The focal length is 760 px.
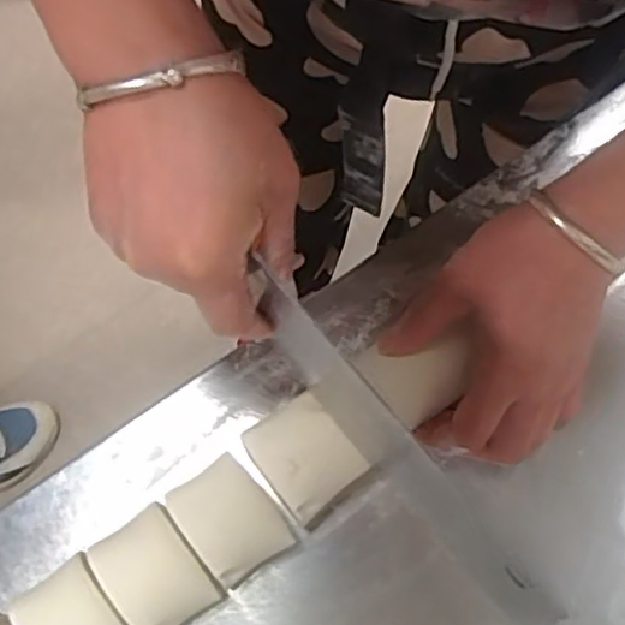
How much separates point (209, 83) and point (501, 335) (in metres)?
0.163

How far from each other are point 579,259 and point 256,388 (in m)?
0.180

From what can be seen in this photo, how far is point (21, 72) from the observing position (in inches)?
51.19

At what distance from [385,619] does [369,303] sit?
16.7cm

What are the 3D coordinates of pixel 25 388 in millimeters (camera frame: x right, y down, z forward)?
(-419, 112, 1133)

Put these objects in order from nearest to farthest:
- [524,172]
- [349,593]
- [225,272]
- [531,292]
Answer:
[225,272] < [531,292] < [349,593] < [524,172]

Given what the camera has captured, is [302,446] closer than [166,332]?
Yes

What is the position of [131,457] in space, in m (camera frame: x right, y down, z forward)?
(-0.094, 0.075, 0.399)

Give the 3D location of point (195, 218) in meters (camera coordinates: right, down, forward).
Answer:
(-0.042, -0.034, 0.275)

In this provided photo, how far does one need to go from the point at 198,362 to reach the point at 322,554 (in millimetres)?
770

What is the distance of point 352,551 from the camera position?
1.248 ft

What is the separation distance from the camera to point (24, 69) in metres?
1.303

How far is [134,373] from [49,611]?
0.819 metres

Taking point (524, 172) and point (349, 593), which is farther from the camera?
point (524, 172)

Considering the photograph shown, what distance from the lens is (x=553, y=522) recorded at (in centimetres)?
38.2

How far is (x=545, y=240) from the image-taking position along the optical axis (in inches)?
12.87

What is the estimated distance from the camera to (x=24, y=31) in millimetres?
1334

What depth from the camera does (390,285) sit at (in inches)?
16.93

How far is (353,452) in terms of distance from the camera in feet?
1.199

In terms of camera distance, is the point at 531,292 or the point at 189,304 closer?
the point at 531,292

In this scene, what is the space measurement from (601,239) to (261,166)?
0.152 metres

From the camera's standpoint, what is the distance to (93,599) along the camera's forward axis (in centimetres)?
35.0

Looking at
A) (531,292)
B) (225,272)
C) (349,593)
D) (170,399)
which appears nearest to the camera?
(225,272)
